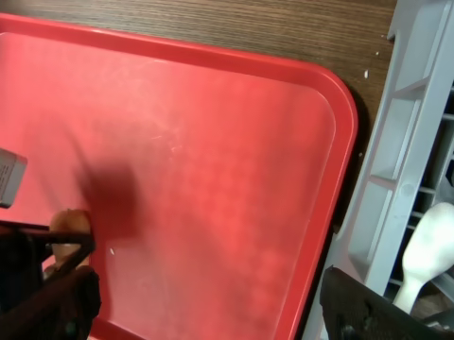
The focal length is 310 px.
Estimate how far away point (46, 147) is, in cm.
32.5
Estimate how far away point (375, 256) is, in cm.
15.0
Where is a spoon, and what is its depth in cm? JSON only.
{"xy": [433, 250], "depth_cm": 18.2}
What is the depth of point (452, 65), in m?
0.136
